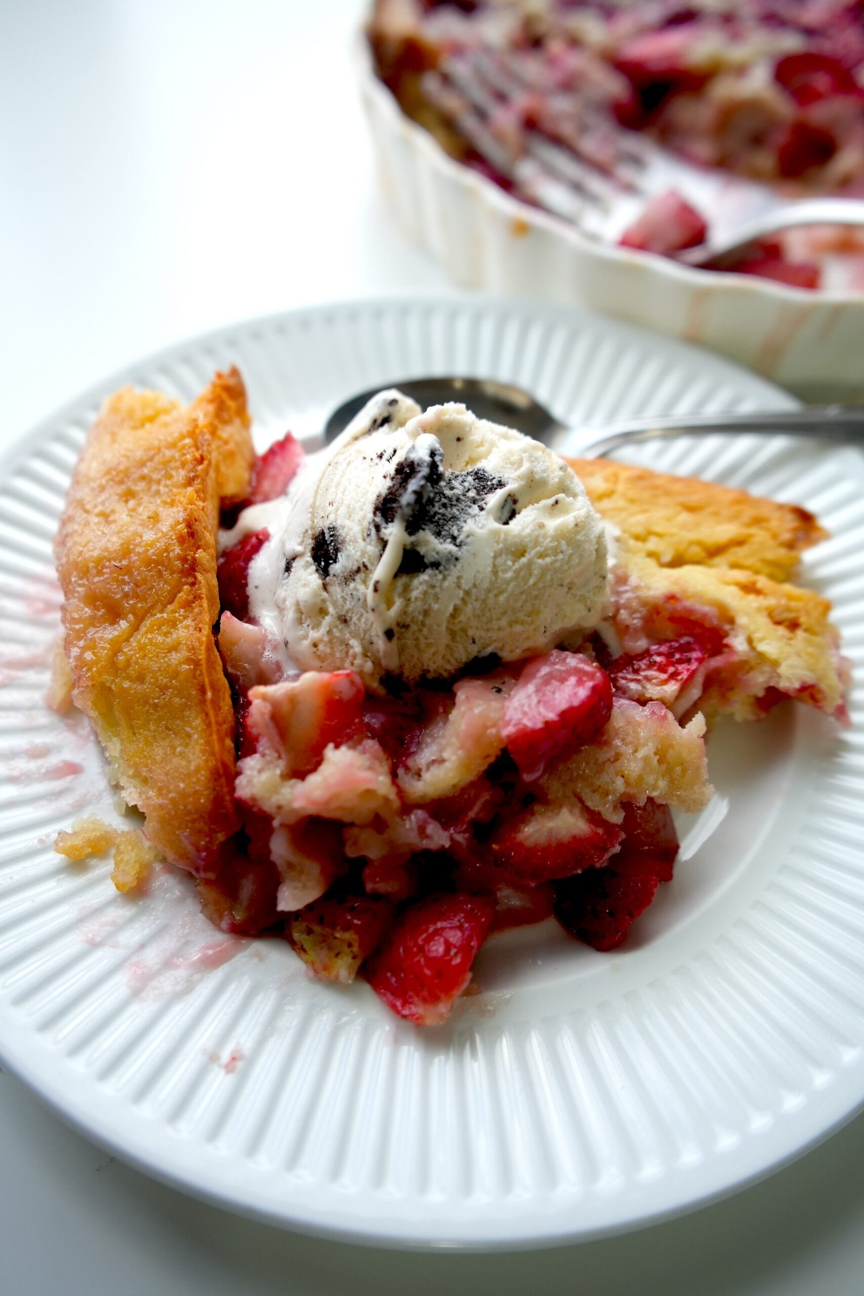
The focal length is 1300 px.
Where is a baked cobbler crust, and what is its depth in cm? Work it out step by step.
Pixel: (157, 603)
Edges: (149, 393), (169, 859)
Span in pixels = sqrt((169 - 149)**2 + (859 - 393)**2) = 466 px
Actual span ~ 8.8 cm
Distance from the camera = focal length * actual span / span in pixels = 1300 * 8.8 / 466 = 24.5 cm
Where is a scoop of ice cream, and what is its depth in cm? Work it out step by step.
Pixel: (429, 547)
Edges: (250, 573), (602, 526)
Span in pixels = sqrt((602 - 250)**2 + (573 - 526)**2) = 355 px
Actual span ~ 6.6 cm
Distance from the camera = focal length * actual span / span in pixels = 1300 * 6.6 / 355 = 24.2 cm
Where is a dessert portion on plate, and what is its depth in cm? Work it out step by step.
Pixel: (420, 669)
Edges: (63, 623), (841, 714)
Span in pixels = sqrt((841 - 63)**2 + (714 - 623)**2) = 783 px
Actual span ~ 14.6 cm
Distance from the camera = focal length * actual span / span in pixels = 1300 * 14.6 / 783 = 24.2 cm
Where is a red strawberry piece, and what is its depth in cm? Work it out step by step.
Pixel: (621, 880)
Edges: (576, 936), (670, 813)
Span in pixels = sqrt((670 - 576)**2 + (936 - 813)**2) = 155 px
Actual span ~ 2.9 cm
Distance from the camera = focal length * actual span / span in pixels = 1300 * 2.9 / 155 = 24.3 cm
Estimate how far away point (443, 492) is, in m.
0.238
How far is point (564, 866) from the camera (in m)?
0.240
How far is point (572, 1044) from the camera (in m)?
0.225
